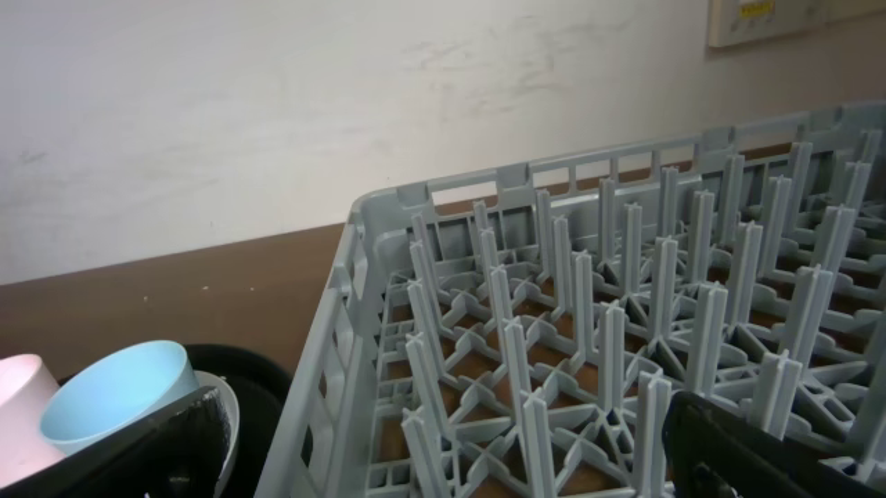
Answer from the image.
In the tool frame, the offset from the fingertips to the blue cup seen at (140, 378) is 7.6 in to the left, 4.9 in down and 6.0 in forward.
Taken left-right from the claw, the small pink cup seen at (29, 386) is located 9.7 in to the left.
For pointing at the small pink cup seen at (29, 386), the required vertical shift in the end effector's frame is down.
